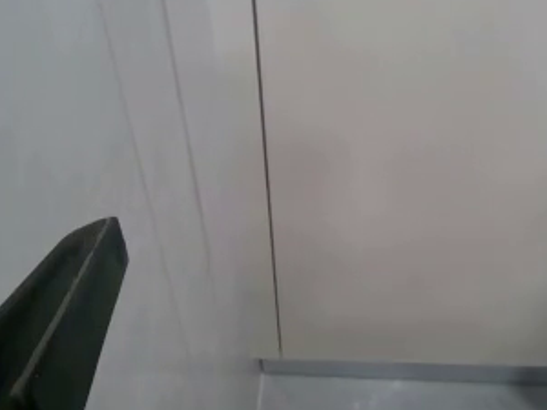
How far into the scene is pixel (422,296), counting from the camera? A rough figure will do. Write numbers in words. Six hundred ninety-three millimetres
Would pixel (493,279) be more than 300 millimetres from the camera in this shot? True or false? True
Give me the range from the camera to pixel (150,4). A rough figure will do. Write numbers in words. Three hundred seventy-one millimetres
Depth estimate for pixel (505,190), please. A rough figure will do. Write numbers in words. Five hundred ninety millimetres
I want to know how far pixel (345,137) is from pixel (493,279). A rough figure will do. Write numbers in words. Two hundred sixty millimetres
